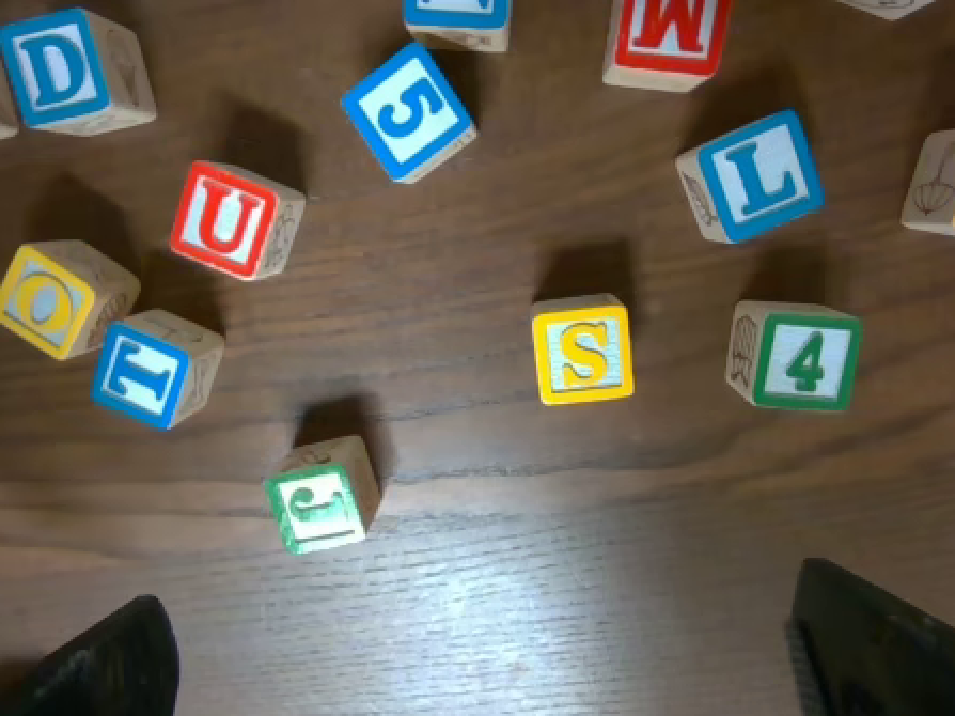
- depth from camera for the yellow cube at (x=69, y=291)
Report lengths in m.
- 0.231 m.
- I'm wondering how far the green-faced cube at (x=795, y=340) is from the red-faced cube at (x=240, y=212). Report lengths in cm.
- 17.9 cm.
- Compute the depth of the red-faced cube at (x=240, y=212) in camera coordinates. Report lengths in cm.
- 22.0 cm.
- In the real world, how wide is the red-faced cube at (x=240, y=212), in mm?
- 36 mm.
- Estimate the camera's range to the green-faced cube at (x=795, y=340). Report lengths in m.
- 0.214 m.
